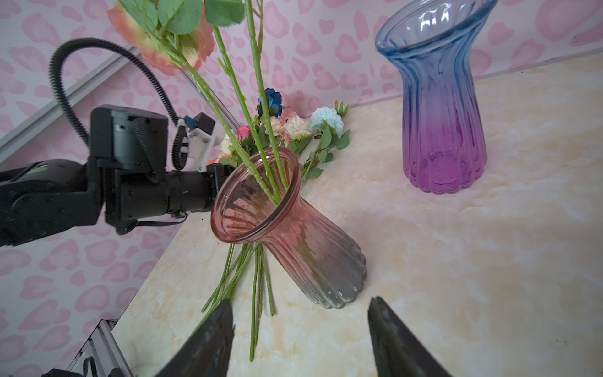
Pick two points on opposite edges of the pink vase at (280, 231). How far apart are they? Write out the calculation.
Real size: about 20.7 cm
Endpoints: (236, 168), (333, 307)
Size in the image = sqrt((333 - 236)^2 + (307 - 168)^2) = 169 px
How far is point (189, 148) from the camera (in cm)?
32.5
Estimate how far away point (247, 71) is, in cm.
66.8
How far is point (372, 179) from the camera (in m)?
0.401
